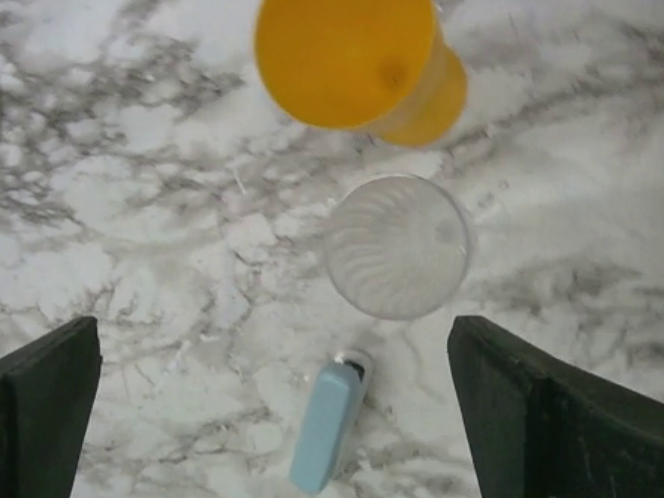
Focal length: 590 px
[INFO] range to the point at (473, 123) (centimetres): 40.0
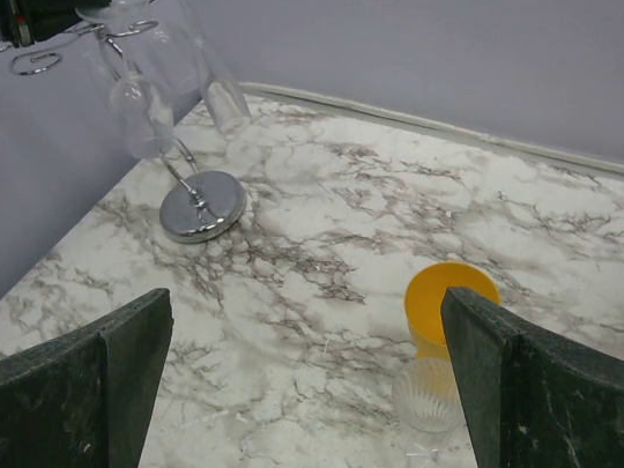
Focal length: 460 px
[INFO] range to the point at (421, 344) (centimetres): 40.4
